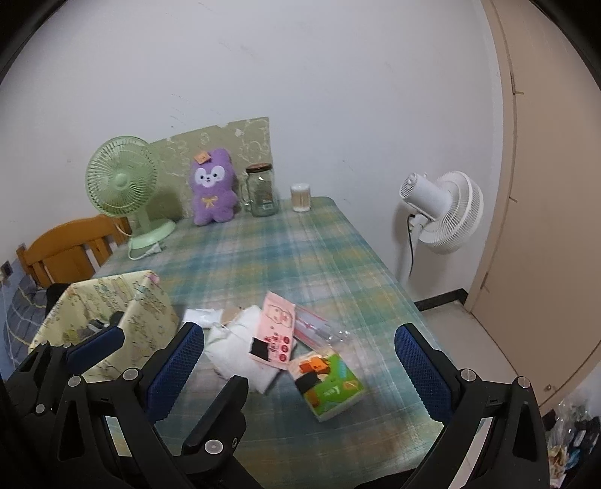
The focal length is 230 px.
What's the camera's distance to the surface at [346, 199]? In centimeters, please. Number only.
77
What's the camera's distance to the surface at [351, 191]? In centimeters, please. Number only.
76
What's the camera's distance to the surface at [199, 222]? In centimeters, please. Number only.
62
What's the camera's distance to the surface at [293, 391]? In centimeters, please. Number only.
22
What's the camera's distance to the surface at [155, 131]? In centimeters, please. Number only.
54
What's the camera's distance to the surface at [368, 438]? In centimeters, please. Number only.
16
